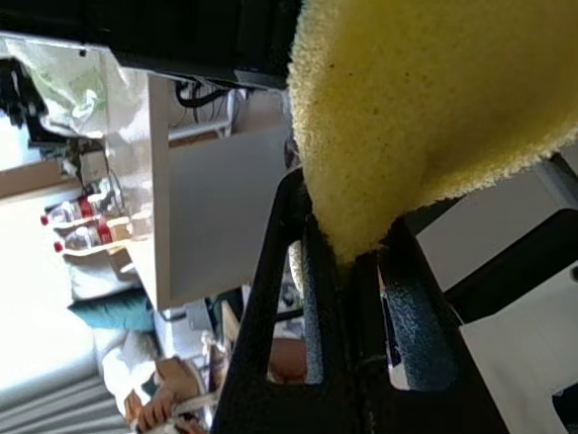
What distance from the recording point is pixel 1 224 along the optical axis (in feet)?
11.687

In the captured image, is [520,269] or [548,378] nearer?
[548,378]

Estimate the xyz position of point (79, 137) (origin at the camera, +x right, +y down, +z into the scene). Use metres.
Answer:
(-0.611, -0.232, 1.866)

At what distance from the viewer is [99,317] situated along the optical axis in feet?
12.516

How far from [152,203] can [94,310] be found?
2521mm

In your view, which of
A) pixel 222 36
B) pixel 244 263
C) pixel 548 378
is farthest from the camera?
pixel 244 263

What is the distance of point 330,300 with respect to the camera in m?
0.106

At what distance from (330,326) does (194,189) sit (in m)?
1.815

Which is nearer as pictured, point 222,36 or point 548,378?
point 548,378

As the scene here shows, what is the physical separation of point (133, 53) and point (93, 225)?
1489mm

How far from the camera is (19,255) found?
3717mm

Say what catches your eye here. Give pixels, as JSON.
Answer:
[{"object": "sponge", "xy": [490, 23]}]

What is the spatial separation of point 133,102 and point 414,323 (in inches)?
54.31

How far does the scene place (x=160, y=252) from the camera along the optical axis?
158.6cm

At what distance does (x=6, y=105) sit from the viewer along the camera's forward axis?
236.5 cm

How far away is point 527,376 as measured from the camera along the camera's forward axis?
0.914ft

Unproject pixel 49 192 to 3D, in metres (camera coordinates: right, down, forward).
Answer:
(-1.357, -0.137, 3.618)

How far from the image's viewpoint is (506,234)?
1.546ft
